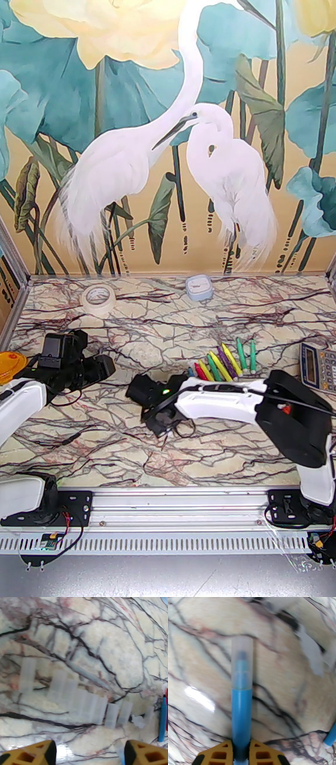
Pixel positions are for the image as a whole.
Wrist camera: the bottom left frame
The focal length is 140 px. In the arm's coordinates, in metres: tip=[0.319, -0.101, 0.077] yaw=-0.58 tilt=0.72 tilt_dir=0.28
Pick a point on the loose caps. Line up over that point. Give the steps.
Loose caps: at (86, 705)
Where the gripper would land: (53, 720)
Error right in the image ≈ 0.045 m
Error up in the image ≈ 0.016 m
Image right, in the arm's axes = (cos(yaw), sin(yaw)) = (cos(-0.58), sin(-0.58)) = (0.836, -0.548)
Image up, in the arm's axes = (-sin(yaw), cos(yaw)) = (0.548, 0.836)
Move = error right × image right + error up × image up = 0.045 × (0.836, -0.548) + 0.016 × (0.548, 0.836) = (0.046, -0.011) m
Target = tip + move = (0.319, -0.101) + (0.046, -0.011) = (0.365, -0.112) m
Length of the move = √(0.046² + (-0.011)²) = 0.047 m
Lined up before the move (within 0.02 m)? 0.047 ≥ 0.02, so no
